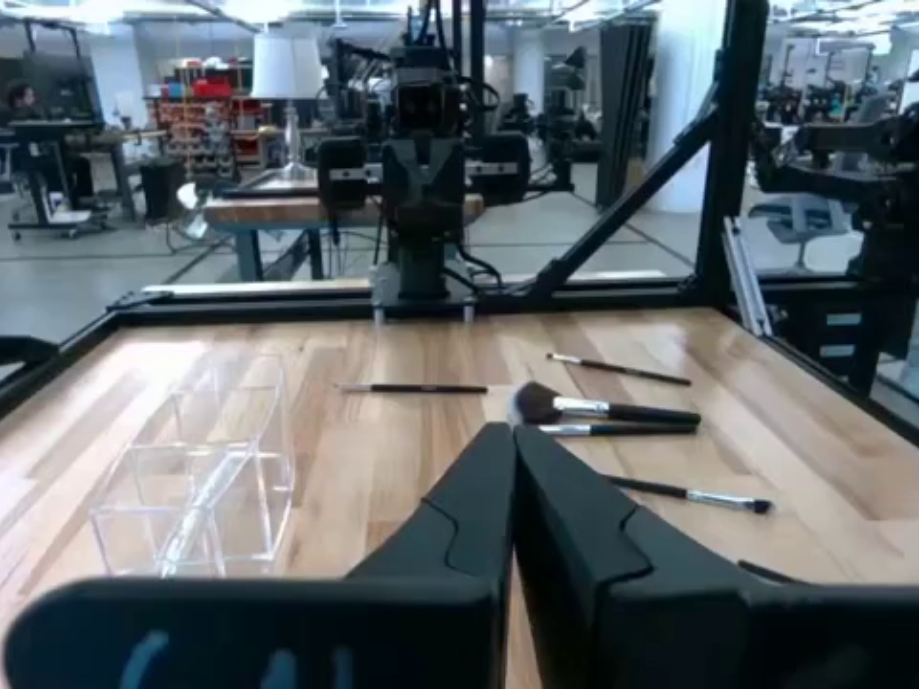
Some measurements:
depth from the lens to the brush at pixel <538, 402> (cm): 50.9
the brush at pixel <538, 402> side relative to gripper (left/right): right
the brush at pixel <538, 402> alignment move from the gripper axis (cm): right by 5.0, then down by 15.9
